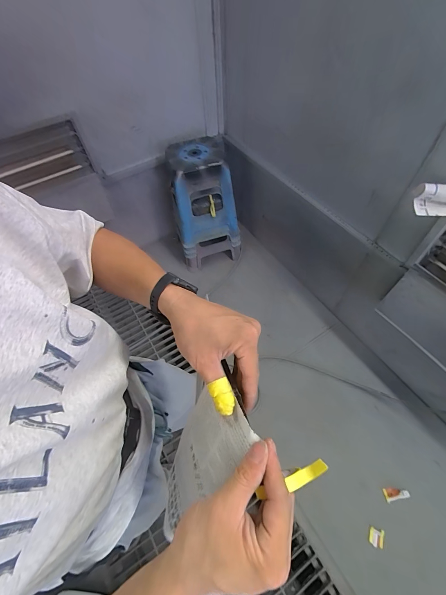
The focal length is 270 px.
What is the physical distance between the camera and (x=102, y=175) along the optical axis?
4.348 feet

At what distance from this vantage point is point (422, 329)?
3.484ft

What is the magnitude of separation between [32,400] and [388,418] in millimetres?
1448

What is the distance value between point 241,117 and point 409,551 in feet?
6.559

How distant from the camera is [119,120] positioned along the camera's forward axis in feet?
3.993

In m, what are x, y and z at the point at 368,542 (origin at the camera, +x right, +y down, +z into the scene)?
(0.563, 0.948, 1.050)

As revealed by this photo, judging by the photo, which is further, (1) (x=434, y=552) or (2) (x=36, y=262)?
(1) (x=434, y=552)

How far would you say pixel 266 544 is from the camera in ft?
0.669

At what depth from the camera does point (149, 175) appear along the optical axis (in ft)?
4.795

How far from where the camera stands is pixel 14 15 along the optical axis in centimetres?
89.8

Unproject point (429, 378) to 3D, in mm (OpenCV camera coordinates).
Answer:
(907, 355, 1189)

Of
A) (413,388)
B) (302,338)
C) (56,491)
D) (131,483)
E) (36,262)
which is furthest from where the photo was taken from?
(302,338)

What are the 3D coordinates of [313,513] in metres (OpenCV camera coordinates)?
(0.383, 0.913, 1.143)

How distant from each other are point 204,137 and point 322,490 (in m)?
1.733

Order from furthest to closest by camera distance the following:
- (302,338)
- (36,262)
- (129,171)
(302,338) > (129,171) > (36,262)

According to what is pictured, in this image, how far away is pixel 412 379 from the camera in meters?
1.254

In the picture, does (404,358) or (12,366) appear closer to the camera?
(12,366)

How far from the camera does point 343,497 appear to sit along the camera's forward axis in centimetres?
115.5

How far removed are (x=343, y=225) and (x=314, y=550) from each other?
132.0cm

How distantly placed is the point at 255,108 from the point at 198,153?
364 mm

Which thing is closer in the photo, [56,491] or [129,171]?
[56,491]

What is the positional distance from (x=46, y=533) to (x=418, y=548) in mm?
1370

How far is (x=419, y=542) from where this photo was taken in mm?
1009
